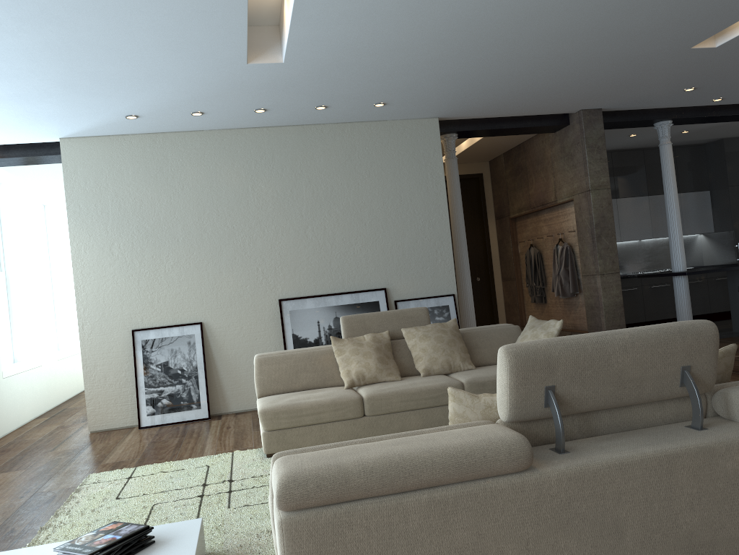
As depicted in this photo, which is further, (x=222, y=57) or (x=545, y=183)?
(x=545, y=183)

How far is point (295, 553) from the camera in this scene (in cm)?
173

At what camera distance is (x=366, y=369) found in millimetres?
5119

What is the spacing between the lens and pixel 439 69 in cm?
561

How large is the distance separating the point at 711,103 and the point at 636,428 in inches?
284

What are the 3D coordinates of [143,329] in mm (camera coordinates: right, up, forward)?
(-2313, -529, 6564)

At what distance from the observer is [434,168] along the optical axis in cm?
724

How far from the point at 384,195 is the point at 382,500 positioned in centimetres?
555

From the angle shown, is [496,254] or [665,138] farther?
[496,254]

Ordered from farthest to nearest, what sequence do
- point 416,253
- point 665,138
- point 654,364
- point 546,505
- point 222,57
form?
point 665,138 > point 416,253 > point 222,57 > point 654,364 > point 546,505

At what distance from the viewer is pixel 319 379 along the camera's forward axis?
5.23m

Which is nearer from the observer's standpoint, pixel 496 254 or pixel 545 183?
pixel 545 183

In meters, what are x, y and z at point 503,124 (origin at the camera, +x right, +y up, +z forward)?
(1.62, 1.84, 7.73)

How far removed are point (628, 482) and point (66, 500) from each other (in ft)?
12.0

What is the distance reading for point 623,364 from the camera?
2120 mm

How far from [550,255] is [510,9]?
499 centimetres

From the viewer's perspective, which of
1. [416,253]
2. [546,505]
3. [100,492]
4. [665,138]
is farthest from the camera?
[665,138]

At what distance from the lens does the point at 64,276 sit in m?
10.2

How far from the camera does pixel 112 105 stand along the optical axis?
563 centimetres

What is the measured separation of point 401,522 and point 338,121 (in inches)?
225

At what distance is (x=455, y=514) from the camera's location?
1815mm

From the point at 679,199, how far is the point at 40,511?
1041 cm

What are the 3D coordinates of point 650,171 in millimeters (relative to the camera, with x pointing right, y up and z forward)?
(4731, 1779, 10771)
